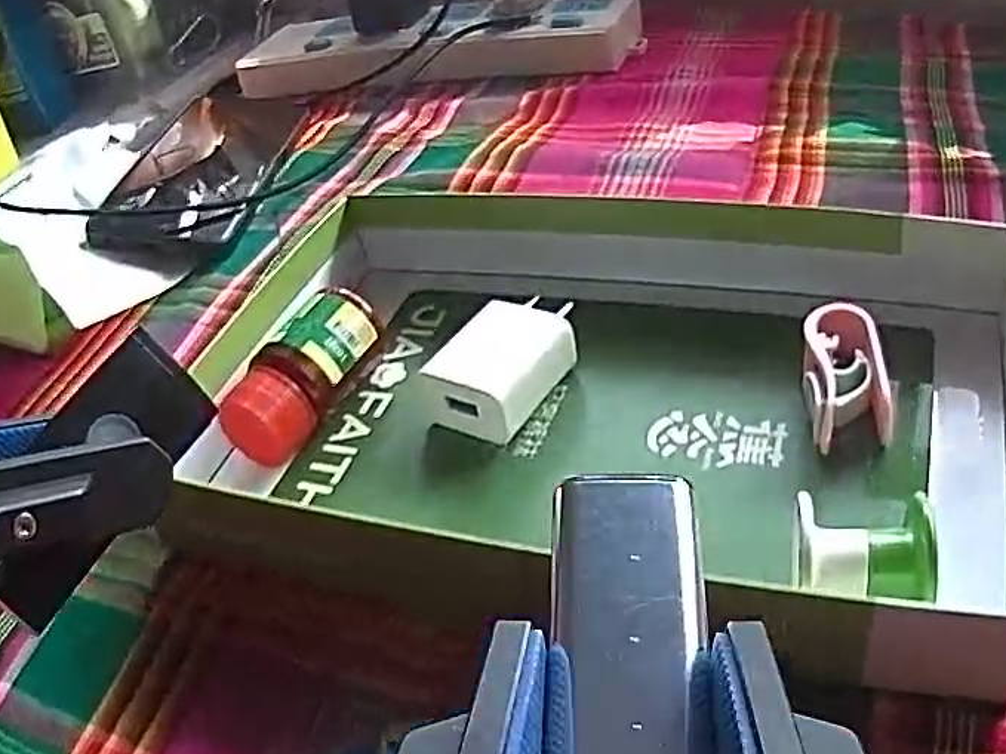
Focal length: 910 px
Prompt: As seen in the photo, which lies farther from the camera: the power strip or the pink clip?
(1) the pink clip
(2) the power strip
Response: (2) the power strip

Prompt: For a 11 cm opening, is the white charger narrow enough?
(1) No
(2) Yes
Response: (2) Yes

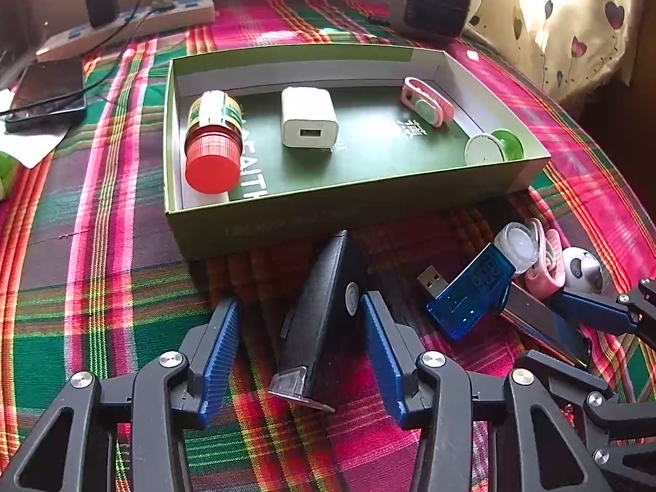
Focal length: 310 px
Prompt: As seen in the photo, which lies farther from the camera: the pink clip at (419, 97) or the white charger?
(1) the white charger
(2) the pink clip
Response: (2) the pink clip

